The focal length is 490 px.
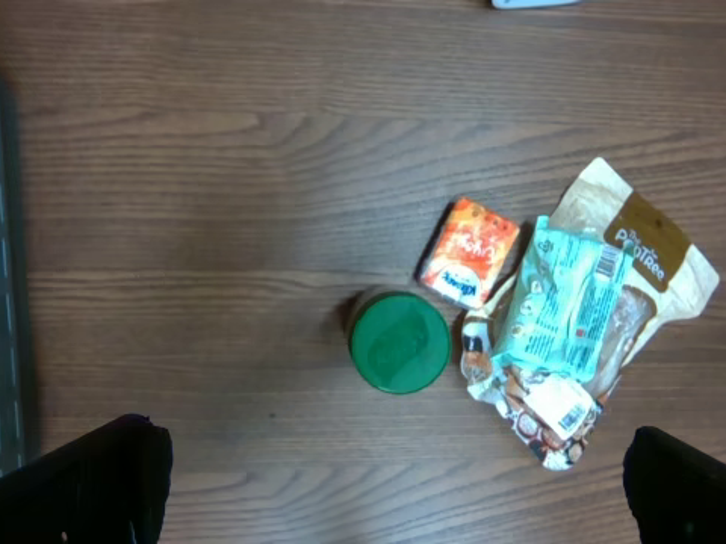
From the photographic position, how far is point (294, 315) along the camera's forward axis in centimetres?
39.6

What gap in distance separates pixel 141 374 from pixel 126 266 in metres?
0.08

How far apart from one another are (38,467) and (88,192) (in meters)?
0.36

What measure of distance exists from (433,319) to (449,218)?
3.79 inches

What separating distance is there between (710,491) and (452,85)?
37.6 cm

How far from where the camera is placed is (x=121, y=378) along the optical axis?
1.281 feet

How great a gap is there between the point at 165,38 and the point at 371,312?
264 millimetres

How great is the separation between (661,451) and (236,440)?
366mm

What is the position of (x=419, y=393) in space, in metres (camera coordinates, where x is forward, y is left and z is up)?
(0.405, -0.048, -0.101)

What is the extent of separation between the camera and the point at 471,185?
400mm

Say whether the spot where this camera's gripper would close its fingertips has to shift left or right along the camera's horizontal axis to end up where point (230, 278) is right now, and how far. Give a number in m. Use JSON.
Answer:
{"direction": "left", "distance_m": 0.108}

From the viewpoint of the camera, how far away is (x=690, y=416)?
0.42 metres

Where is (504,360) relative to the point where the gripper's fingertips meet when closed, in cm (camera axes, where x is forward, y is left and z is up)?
(27.4, -10.3, -3.4)

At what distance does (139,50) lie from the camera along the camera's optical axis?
14.98 inches

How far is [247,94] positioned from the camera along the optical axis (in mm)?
387

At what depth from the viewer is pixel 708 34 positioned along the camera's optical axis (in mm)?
407

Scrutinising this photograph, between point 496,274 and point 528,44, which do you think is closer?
point 496,274

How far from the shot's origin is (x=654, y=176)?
40.9 centimetres

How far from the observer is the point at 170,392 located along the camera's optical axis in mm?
393

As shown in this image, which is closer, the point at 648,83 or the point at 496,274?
the point at 496,274

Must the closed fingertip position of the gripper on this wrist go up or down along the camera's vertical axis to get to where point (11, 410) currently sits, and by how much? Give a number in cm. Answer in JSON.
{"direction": "down", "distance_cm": 5.7}

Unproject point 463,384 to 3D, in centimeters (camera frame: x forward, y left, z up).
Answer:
(40.7, -8.5, -9.5)

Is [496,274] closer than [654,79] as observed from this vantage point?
Yes

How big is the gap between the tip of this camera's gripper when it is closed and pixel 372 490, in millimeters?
344

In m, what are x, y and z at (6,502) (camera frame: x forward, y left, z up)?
(0.064, 0.045, -0.029)
